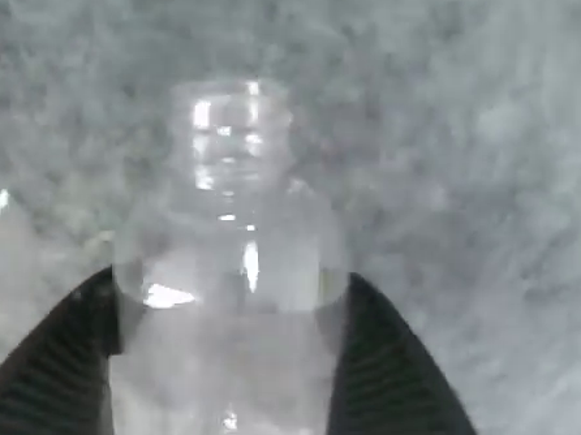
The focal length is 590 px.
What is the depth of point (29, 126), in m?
0.12
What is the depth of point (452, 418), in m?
0.09
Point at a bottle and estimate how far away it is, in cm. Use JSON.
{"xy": [229, 263], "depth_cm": 11.9}
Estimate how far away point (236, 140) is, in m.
0.12
